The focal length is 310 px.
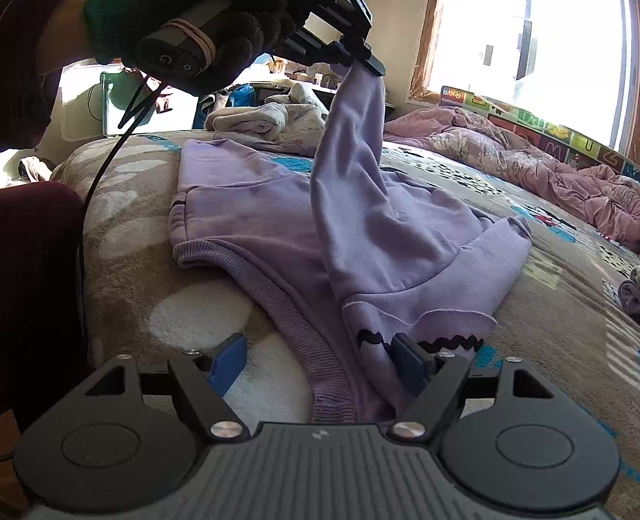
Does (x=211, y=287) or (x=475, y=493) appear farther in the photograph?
(x=211, y=287)

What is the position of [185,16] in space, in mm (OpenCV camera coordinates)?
(-78, -143, 127)

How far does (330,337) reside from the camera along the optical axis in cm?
16.6

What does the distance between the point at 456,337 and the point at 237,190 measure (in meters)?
0.251

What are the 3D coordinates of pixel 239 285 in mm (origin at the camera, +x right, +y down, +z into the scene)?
(-53, 17, 203)

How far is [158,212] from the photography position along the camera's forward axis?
0.270 metres

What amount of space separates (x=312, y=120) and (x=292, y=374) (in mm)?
582

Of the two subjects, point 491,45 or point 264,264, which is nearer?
point 264,264

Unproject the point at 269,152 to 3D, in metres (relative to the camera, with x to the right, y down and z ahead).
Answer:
(-0.096, -0.208, 0.573)

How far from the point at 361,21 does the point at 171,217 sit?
233 mm

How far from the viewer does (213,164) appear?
1.329 feet

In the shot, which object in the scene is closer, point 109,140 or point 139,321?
point 139,321

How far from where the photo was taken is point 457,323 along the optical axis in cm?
15.5

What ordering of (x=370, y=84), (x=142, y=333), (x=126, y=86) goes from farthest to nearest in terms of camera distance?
(x=126, y=86) > (x=370, y=84) > (x=142, y=333)

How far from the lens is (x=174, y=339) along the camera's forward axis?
156 mm

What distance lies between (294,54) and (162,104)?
1156 mm

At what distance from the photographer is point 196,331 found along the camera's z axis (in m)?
0.163

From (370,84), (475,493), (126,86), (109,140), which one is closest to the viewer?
(475,493)

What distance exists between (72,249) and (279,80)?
4.665ft

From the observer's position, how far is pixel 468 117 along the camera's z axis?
1.471m

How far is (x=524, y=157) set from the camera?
4.027ft

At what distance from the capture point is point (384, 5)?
1732mm

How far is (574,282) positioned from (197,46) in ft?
1.565
